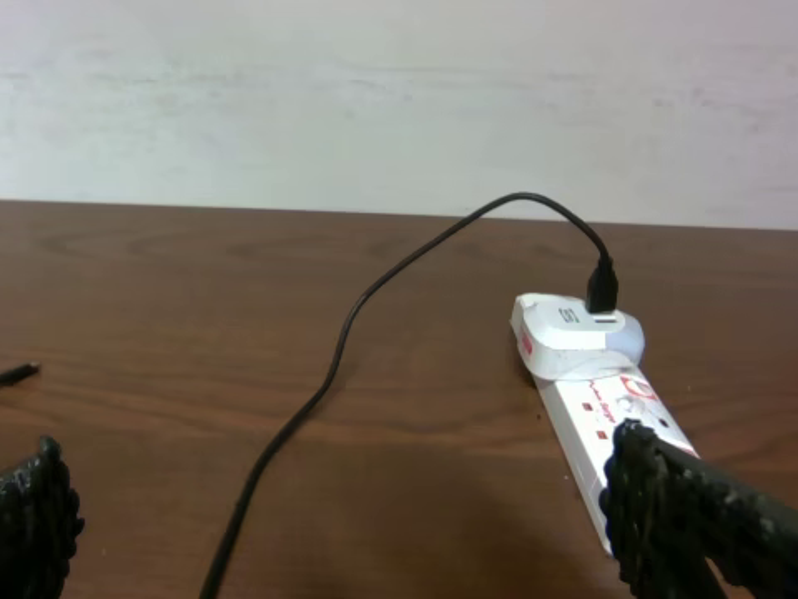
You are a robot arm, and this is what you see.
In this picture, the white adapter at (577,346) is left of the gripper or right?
Right
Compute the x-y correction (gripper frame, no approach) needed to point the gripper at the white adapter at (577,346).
Right by 5.9 in and down by 3.6 in
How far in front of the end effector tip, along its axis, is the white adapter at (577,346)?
Approximately 8.3 in
